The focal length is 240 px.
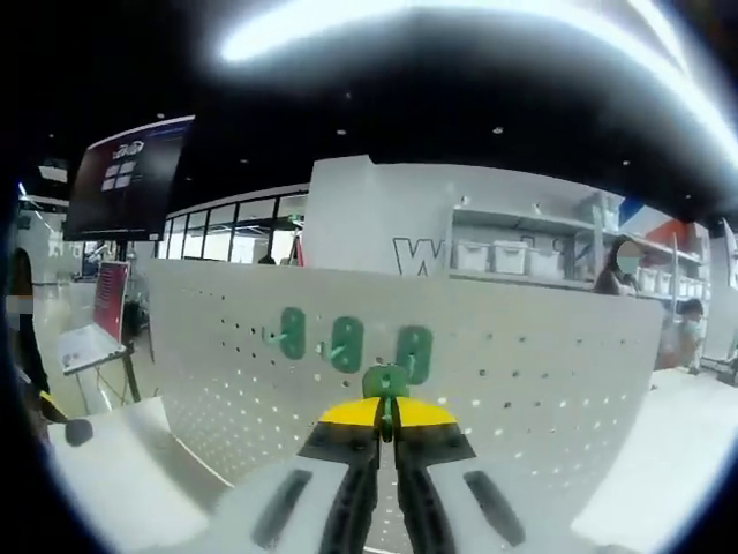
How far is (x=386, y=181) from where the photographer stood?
9.114ft

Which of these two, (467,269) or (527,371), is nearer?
(527,371)

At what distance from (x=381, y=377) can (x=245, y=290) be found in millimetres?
166

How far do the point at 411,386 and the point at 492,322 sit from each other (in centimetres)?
7.5

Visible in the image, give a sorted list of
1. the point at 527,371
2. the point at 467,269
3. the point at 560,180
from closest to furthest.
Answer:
the point at 527,371, the point at 467,269, the point at 560,180

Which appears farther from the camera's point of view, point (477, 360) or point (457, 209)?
point (457, 209)

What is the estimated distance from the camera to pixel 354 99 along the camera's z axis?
1796 mm

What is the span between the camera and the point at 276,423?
0.204 metres

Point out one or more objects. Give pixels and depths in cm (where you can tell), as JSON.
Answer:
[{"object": "pegboard", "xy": [519, 381], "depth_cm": 15.0}, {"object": "dark screen", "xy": [121, 173]}]

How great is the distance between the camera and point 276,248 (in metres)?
3.801

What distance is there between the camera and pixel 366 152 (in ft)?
8.763

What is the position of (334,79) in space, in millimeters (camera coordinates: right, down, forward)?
(-418, -1767, 1527)

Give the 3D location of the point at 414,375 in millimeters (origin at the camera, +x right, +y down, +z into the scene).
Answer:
(23, 68, 170)

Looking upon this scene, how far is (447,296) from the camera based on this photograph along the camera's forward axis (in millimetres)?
166

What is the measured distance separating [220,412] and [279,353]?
0.518 feet

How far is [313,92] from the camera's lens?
5.542 feet

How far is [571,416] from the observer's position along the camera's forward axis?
13.6 cm

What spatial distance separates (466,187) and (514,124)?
97.0 cm
